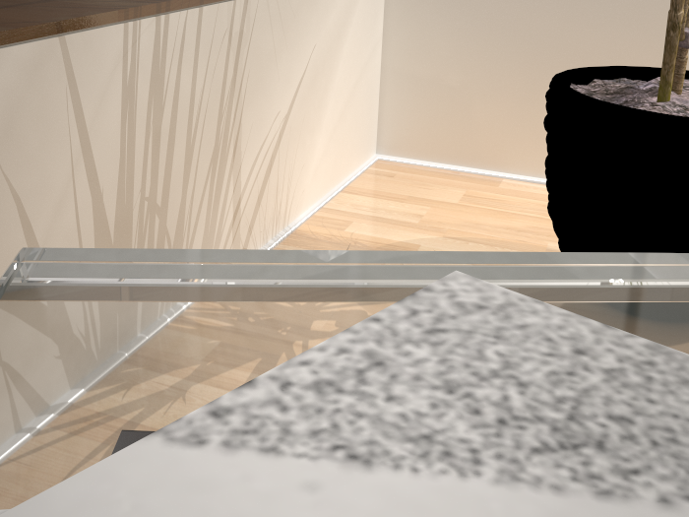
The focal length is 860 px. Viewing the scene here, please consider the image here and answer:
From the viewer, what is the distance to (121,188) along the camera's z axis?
1031 mm

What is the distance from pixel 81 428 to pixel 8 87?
0.58 metres

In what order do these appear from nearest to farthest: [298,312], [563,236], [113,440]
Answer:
[113,440] → [298,312] → [563,236]

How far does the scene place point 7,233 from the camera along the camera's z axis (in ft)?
2.82

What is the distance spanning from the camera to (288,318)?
0.41 meters

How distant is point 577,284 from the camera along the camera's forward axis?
1.49 ft

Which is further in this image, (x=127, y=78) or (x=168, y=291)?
(x=127, y=78)

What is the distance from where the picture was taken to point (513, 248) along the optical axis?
1.53 meters

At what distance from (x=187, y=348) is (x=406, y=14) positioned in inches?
62.5

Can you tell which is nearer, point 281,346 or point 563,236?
point 281,346

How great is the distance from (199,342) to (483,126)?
1.58m

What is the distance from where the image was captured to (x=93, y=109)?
0.94m

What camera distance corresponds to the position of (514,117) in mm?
1848

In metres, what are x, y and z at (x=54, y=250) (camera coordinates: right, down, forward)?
(-0.15, 0.00, 0.46)

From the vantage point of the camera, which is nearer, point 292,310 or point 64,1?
point 292,310

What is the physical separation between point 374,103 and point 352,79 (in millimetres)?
178

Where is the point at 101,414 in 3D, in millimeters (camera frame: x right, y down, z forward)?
(-90, 57, 331)

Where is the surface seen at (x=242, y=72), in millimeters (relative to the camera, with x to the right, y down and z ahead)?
(-153, -278, 1270)

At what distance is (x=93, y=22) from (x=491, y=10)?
1081mm

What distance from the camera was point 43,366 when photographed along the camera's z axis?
359 mm

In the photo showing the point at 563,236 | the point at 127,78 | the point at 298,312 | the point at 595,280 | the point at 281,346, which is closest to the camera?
the point at 281,346

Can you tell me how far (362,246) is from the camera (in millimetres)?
1514

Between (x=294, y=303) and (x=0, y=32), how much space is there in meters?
0.53
